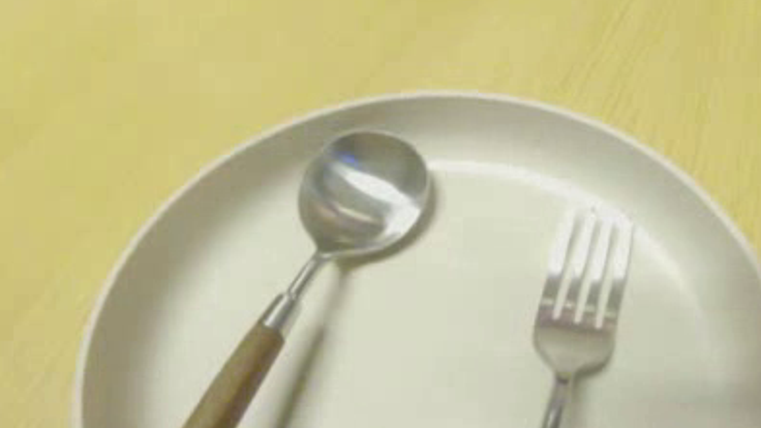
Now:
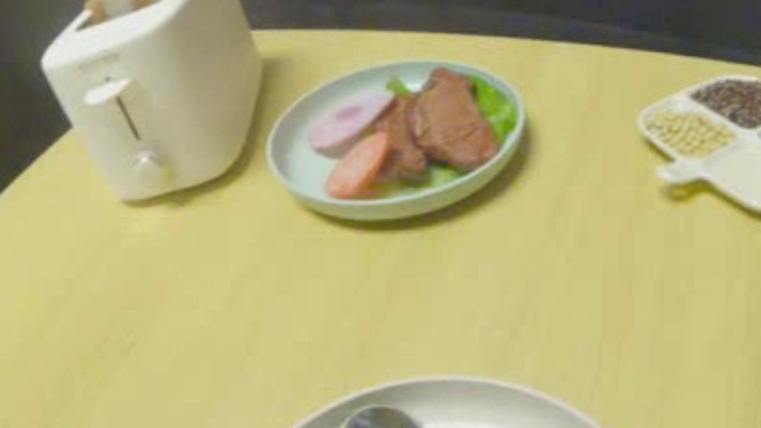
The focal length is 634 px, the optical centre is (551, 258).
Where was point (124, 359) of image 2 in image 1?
[70, 106]
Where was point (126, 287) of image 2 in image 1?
[97, 38]
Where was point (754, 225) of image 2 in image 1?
out of view
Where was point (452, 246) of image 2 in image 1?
out of view
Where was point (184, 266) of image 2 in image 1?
[169, 14]
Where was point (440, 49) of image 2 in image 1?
out of view
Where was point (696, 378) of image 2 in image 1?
out of view
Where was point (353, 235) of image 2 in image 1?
out of view
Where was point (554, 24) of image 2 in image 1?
out of view
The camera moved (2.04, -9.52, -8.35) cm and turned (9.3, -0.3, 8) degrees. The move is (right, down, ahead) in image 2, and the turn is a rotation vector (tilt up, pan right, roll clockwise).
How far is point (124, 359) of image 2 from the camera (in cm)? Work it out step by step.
Match in image 1: (70, 106)
Lens distortion: too large to triangulate
Estimated depth ≈ 36.7 cm
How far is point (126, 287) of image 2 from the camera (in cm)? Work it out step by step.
Match in image 1: (97, 38)
Lens distortion: too large to triangulate
Estimated depth ≈ 41.6 cm
